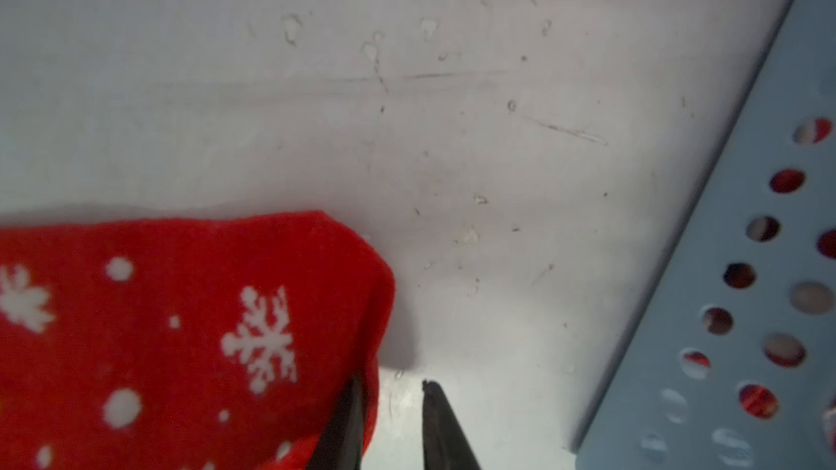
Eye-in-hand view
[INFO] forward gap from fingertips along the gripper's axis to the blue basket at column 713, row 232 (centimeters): 3.2
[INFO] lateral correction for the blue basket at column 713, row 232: right
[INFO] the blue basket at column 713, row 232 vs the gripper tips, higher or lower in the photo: higher
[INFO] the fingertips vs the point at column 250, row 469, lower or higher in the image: higher
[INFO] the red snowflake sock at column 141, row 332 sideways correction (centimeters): left by 5.7
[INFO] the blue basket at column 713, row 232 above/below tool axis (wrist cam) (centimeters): up by 3.4
